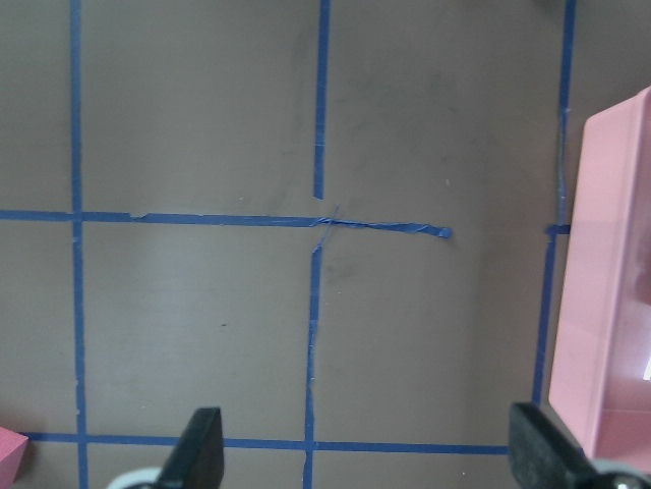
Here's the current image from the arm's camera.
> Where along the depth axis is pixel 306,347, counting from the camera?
Maybe 489 mm.
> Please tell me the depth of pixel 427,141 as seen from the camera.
463 mm from the camera.
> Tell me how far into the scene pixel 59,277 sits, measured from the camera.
The depth is 482 mm.
